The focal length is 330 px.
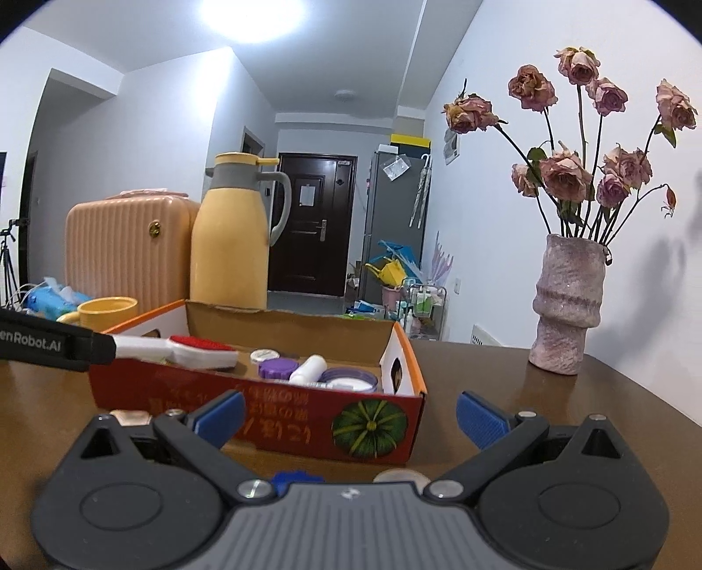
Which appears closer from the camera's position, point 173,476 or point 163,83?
point 173,476

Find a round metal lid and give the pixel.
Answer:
(399, 476)

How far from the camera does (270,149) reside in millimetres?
4129

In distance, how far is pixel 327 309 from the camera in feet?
13.437

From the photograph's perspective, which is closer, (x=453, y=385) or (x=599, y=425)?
(x=599, y=425)

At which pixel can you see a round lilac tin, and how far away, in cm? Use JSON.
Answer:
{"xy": [349, 379], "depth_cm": 40.8}

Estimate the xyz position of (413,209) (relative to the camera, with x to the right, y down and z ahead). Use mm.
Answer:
(578, -1013, 2936)

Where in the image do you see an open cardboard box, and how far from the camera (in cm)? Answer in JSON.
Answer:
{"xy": [281, 417], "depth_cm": 24.5}

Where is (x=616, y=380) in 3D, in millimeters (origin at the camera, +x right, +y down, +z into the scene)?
(509, 124, 468)

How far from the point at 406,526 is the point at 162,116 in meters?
3.462

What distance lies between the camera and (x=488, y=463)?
6.4 cm

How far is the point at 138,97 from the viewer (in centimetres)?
221.0

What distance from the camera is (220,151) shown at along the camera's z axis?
8.668 ft

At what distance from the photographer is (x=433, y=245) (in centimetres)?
256.5

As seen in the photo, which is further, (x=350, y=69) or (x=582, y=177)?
(x=350, y=69)

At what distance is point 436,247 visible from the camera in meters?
2.428

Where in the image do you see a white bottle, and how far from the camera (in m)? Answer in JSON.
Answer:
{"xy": [307, 369], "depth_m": 0.373}

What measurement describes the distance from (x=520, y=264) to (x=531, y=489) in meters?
1.240

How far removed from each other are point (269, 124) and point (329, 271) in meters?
2.344

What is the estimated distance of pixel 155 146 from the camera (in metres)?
2.344

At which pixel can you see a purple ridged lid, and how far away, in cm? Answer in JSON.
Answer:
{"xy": [277, 367], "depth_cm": 39.1}

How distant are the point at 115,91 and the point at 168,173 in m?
1.453
